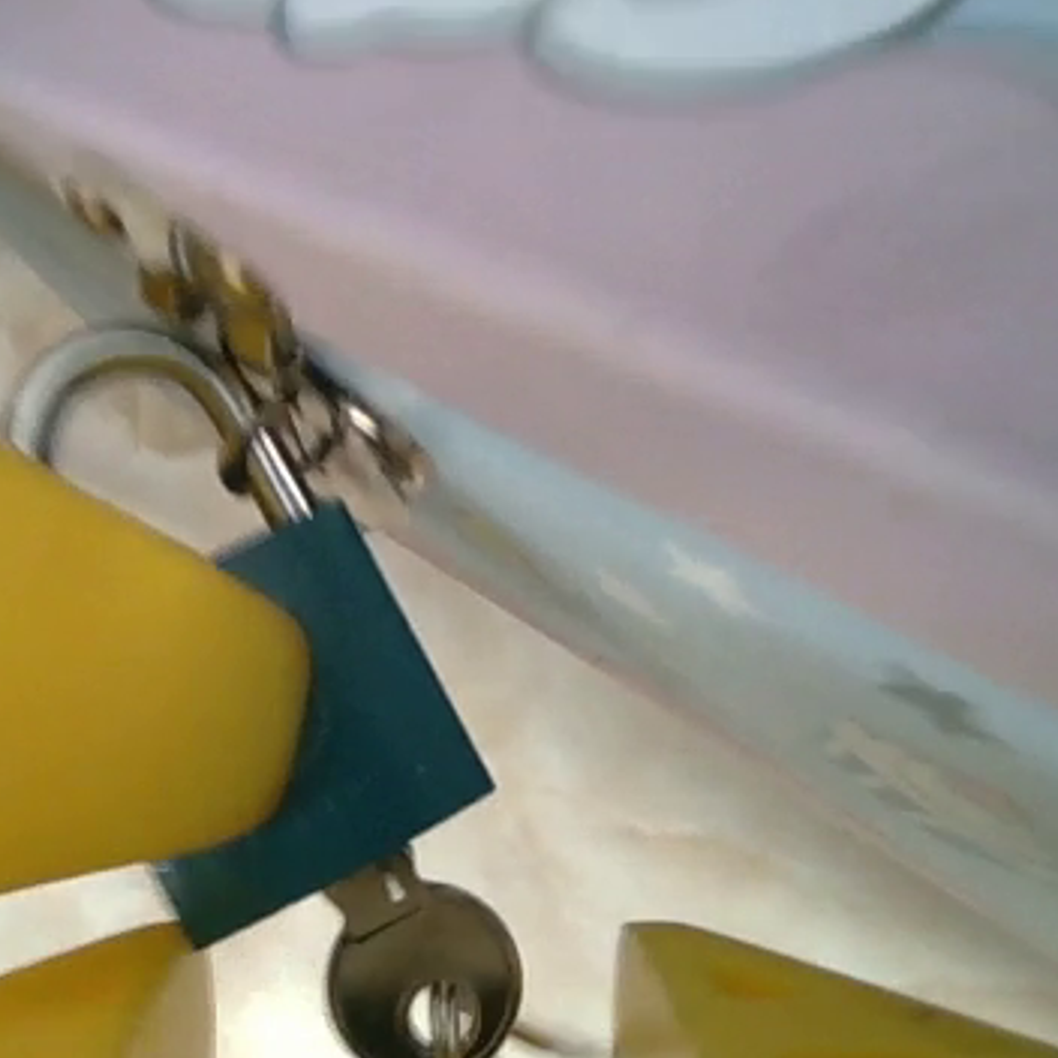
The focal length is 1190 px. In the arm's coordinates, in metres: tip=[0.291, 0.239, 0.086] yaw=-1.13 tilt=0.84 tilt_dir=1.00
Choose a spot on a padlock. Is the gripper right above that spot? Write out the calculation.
Padlock: pixel (386, 764)
Where the gripper would land: (417, 982)
Error right in the image ≈ 0.005 m (measured parallel to the ground, though from here the point appears left of the landing spot)
Error up in the image ≈ 0.017 m
Image right, in the arm's axes = (cos(yaw), sin(yaw)) = (cos(-1.13), sin(-1.13)) = (0.427, -0.904)
Image up, in the arm's axes = (-sin(yaw), cos(yaw)) = (0.904, 0.427)
Move = error right × image right + error up × image up = 0.005 × (0.427, -0.904) + 0.017 × (0.904, 0.427) = (0.018, 0.003) m
Target = tip + move = (0.291, 0.239) + (0.018, 0.003) = (0.309, 0.242) m
Distance to move = √(0.018² + 0.003²) = 0.018 m
Lined up (within 0.02 m)? 0.018 < 0.02, so yes
